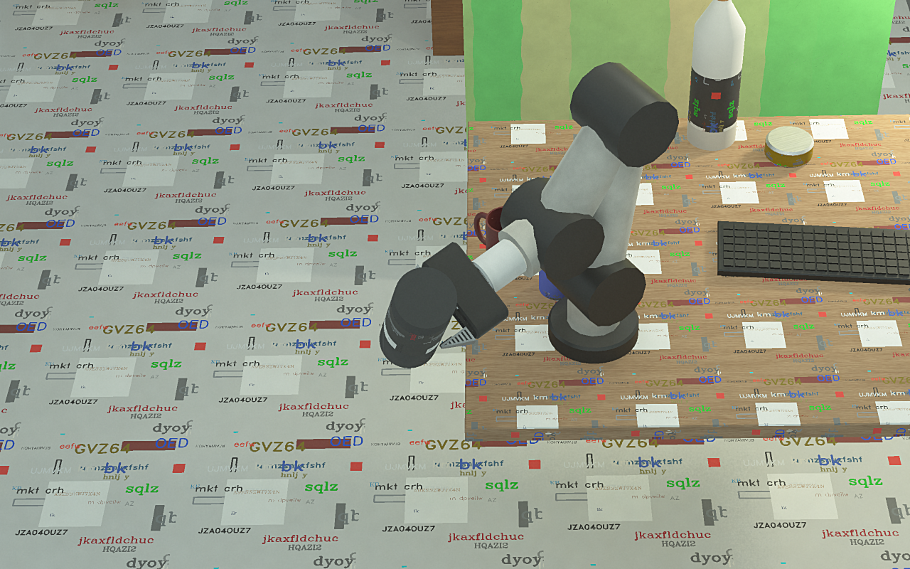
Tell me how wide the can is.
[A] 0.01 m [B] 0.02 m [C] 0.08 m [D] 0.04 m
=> [C] 0.08 m
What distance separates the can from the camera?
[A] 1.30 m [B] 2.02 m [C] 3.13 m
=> [C] 3.13 m
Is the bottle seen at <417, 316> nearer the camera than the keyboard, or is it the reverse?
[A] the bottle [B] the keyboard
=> [A] the bottle
